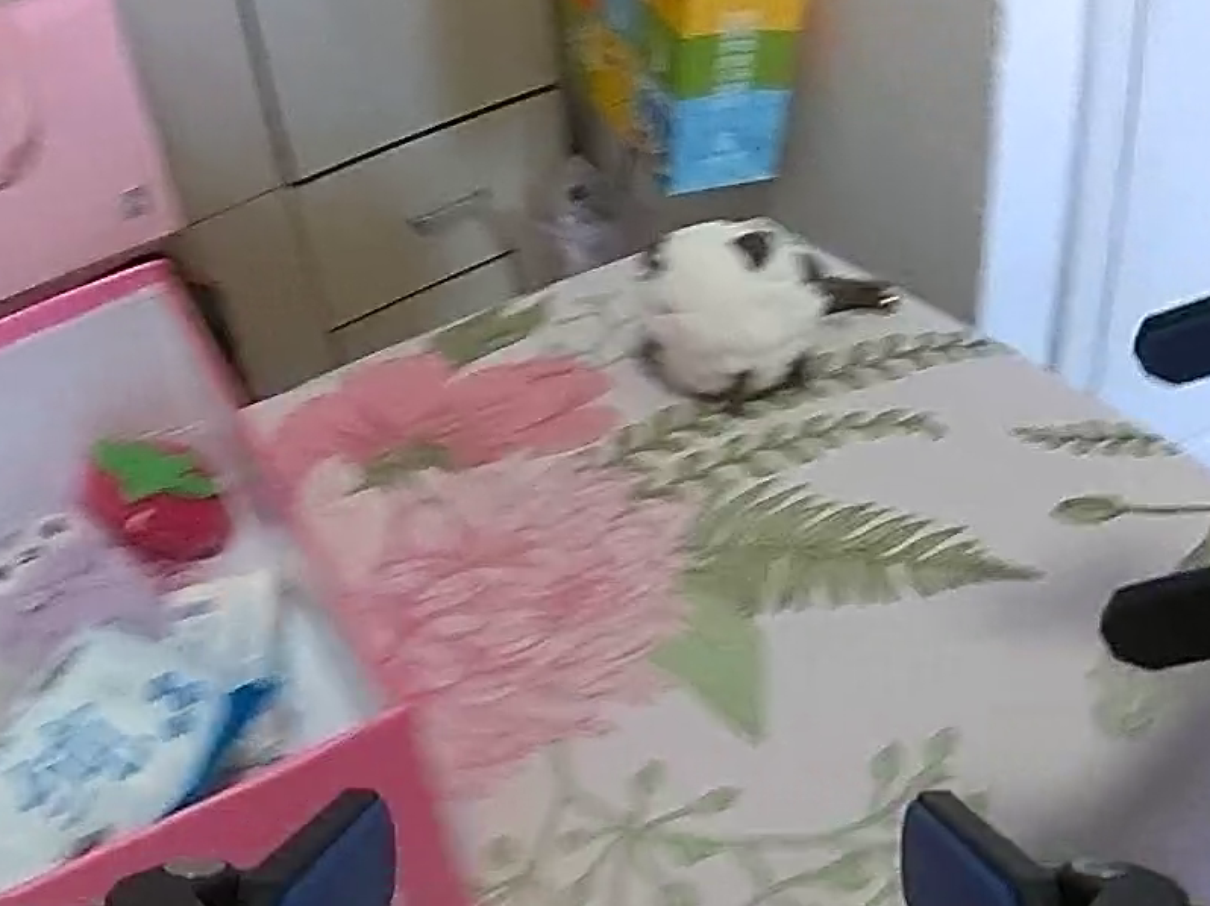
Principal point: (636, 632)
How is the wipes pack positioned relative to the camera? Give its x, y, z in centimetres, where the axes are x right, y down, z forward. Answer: (-16.7, 6.1, 31.9)
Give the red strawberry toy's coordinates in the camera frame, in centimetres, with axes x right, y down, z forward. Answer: (-19.0, -1.6, 42.1)
